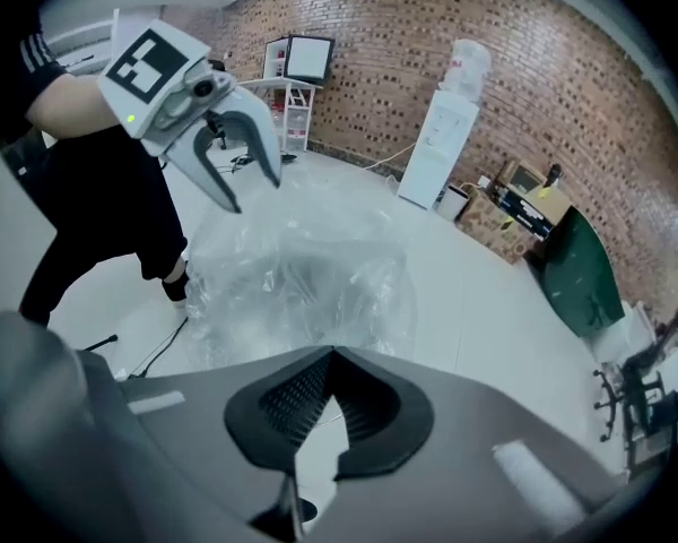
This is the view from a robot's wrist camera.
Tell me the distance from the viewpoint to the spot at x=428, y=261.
around 81 cm
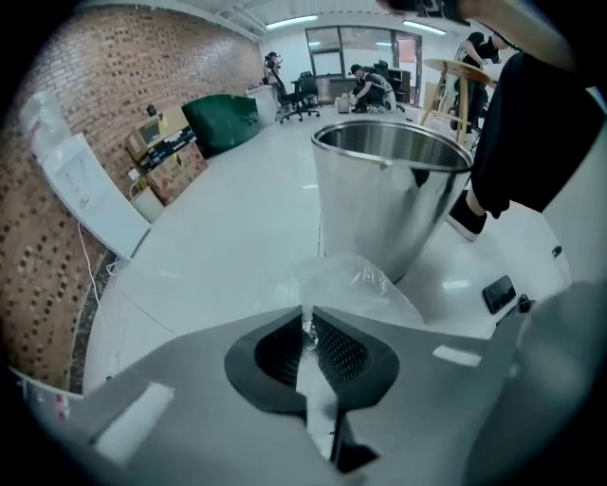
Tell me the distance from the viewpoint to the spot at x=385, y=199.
around 16 cm
